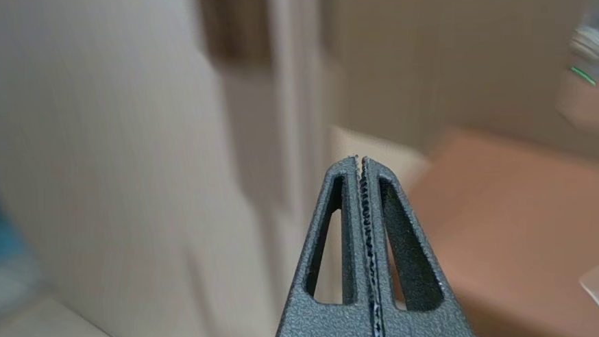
### What distance is point 151,153 from the camera at? A rough figure will do.
61cm

### Is point 83,135 farther from the camera than point 159,142, or is it the other way around?
Point 83,135

### distance from camera to point 416,16? A rough figure will do.
89cm

